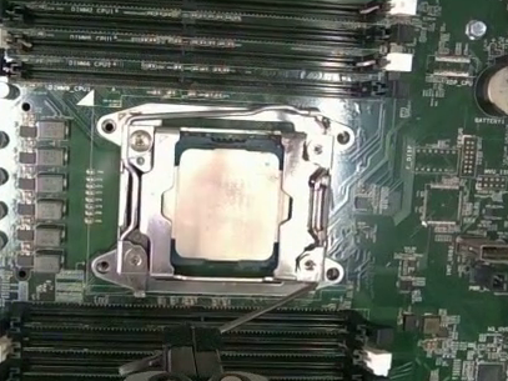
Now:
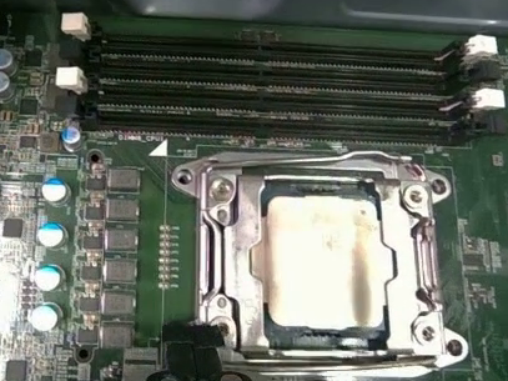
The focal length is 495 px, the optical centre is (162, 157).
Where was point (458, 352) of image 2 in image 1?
[335, 277]
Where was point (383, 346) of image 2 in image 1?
[271, 274]
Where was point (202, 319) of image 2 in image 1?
[120, 251]
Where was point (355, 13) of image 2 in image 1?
out of view
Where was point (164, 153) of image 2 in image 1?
[90, 102]
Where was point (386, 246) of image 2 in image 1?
[284, 193]
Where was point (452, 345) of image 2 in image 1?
[331, 271]
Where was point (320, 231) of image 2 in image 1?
[226, 180]
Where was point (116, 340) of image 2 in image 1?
[47, 267]
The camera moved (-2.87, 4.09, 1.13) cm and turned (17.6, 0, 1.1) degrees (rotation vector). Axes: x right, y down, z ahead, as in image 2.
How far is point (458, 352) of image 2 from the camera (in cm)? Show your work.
Match in image 1: (335, 277)
Lens distortion: too large to triangulate
Estimated depth ≈ 17.0 cm
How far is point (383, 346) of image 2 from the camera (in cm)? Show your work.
Match in image 1: (271, 274)
Lens distortion: small
Without the rotation = (271, 274) rotated by (-17.6, 0, -1.1) degrees = (290, 451)
Shift in y = 451 - 346 = 105 px
Pixels from centre = 451 - 157 = 294 px
Depth = (focal length · move down - pixels from centre · move ahead) / shift = (495 · 4.09 - 294 · 1.13) / 105 = (2024.55 - 332.22) / 105 = 1692.33 / 105 = 16.1 cm
